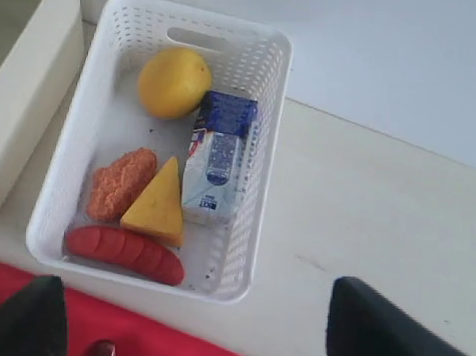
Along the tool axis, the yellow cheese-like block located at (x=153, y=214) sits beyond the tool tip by 10 inches.
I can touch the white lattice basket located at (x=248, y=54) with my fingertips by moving 2 inches to the right, 1 inch up and 12 inches forward.
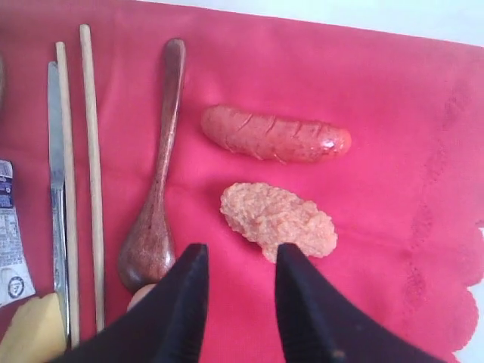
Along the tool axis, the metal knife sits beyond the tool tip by 7 inches.
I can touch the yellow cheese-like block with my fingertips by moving 5 inches to the left, 4 inches down and 3 inches forward.
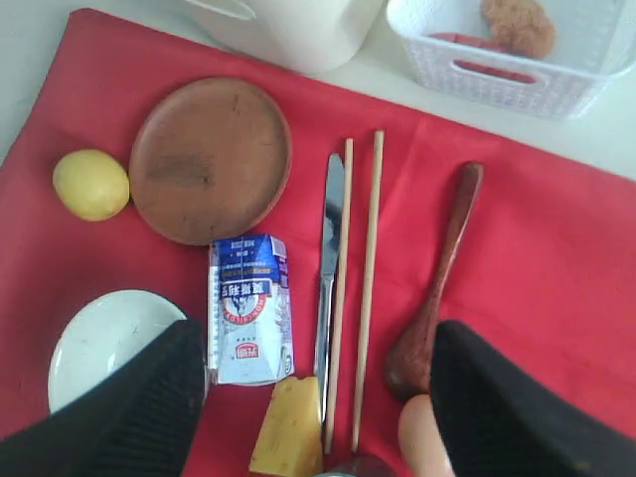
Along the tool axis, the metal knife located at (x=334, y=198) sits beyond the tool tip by 10 inches.
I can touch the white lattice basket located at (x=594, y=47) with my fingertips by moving 8 inches to the right, 3 inches up and 11 inches forward.
